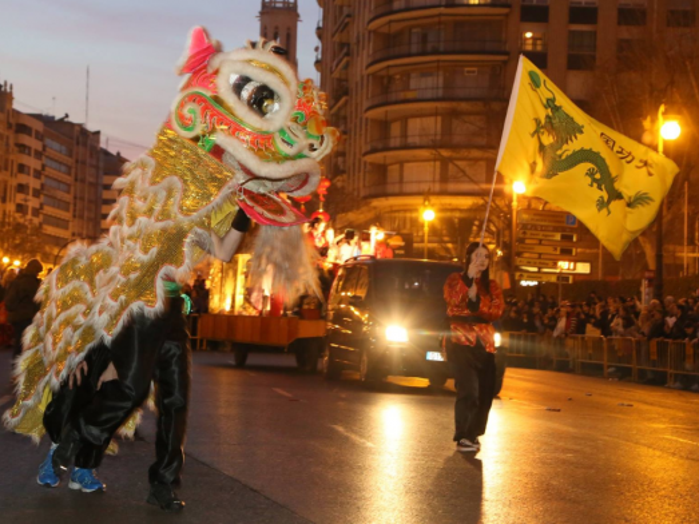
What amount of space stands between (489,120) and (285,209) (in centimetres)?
5877

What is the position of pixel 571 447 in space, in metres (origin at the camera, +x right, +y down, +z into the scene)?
(1.99, 1.66, 11.13)

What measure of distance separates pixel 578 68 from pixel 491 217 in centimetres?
1702

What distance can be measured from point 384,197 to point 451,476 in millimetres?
69965

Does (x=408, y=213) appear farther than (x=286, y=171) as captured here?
Yes

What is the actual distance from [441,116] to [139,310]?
2769 inches

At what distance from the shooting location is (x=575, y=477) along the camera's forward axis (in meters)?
9.03

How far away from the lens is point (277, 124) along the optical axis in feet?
22.6

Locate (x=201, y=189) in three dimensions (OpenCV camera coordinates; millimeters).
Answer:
(-819, -402, 6851)

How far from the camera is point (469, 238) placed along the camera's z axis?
69.0 metres

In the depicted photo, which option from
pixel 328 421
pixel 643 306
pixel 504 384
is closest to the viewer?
pixel 328 421

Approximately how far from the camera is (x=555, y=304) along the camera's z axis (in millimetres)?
37446

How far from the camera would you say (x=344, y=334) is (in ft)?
63.8

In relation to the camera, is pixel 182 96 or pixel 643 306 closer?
pixel 182 96

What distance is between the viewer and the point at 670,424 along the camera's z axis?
14.3 m

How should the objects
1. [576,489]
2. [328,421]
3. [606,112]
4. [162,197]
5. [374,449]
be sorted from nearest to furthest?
1. [162,197]
2. [576,489]
3. [374,449]
4. [328,421]
5. [606,112]

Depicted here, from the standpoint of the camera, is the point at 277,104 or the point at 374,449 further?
the point at 374,449

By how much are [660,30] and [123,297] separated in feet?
140

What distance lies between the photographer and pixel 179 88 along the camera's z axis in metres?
7.12

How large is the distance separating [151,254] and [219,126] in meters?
0.81

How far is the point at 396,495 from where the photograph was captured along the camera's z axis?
7.94m

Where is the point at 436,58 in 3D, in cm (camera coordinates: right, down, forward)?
(528, -1239, 7536)

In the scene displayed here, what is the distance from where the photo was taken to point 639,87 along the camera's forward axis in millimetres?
47334
